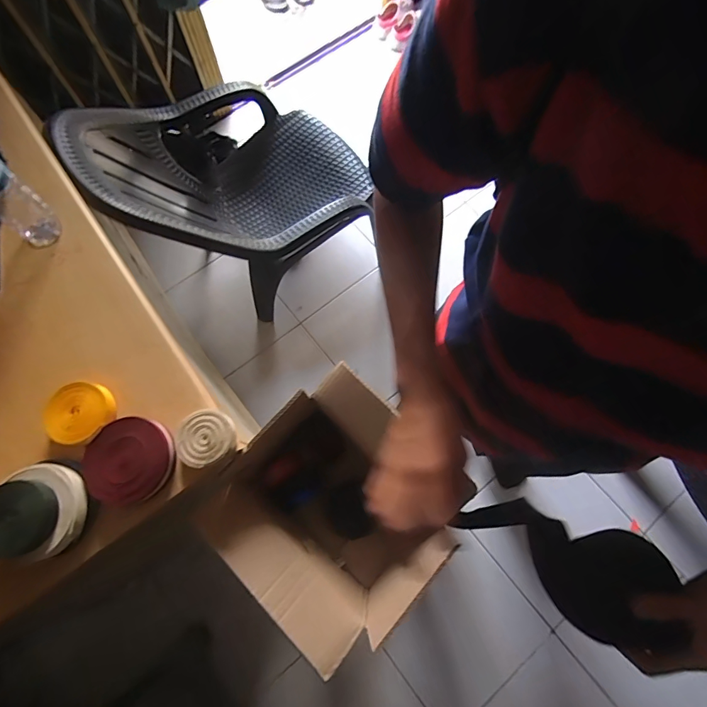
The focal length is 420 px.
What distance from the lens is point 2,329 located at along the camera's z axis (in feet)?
2.141

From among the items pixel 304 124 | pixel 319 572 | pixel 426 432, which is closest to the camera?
pixel 426 432

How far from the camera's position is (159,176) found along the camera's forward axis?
1.068 meters

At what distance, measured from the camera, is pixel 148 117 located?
1.097 metres

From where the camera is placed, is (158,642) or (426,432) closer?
(426,432)

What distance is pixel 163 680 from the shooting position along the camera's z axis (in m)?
1.104

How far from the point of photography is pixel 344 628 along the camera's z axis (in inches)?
23.86

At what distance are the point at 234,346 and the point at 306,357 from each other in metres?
0.243

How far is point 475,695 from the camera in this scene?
1162 millimetres

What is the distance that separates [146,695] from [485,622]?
3.105ft

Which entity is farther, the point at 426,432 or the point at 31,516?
the point at 31,516

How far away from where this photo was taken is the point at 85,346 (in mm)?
692

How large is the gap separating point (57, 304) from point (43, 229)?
13.4 centimetres

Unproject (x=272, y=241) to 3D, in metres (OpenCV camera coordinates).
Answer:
(-0.199, -0.277, 1.030)

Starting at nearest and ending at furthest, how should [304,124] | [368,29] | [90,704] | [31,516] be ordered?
[31,516]
[90,704]
[304,124]
[368,29]

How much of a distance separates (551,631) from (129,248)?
161.7 centimetres

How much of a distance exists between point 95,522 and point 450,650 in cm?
112.1

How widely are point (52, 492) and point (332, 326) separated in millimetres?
1050

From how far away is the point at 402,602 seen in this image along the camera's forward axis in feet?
1.971

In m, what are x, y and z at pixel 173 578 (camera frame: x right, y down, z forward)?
(-0.535, 0.672, 1.244)

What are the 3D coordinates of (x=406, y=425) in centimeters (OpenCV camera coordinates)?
(4.9, 6.6, 38.2)

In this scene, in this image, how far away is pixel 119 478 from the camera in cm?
55.2

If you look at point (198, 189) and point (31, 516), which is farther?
point (198, 189)
